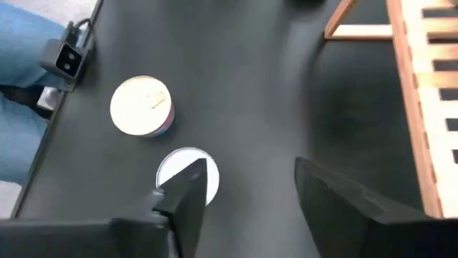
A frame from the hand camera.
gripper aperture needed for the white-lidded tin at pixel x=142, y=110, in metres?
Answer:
0.086 metres.
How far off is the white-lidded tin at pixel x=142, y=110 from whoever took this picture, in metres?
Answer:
0.326 metres.
